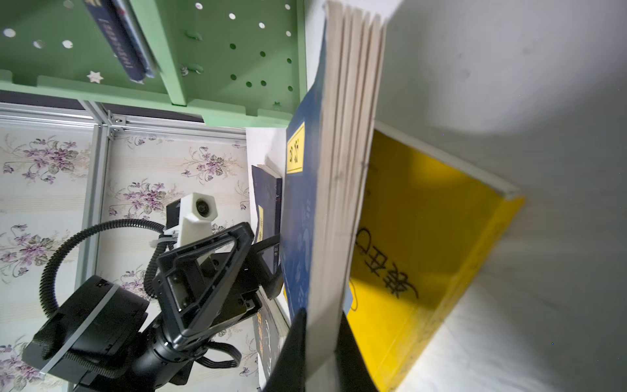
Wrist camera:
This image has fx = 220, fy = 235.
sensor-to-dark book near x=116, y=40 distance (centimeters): 10.8
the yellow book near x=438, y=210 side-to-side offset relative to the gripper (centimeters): right 4.8
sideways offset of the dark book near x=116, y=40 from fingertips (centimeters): left 9.7
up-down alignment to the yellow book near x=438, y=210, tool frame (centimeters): up 4.4
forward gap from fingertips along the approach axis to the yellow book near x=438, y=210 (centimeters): 1.1
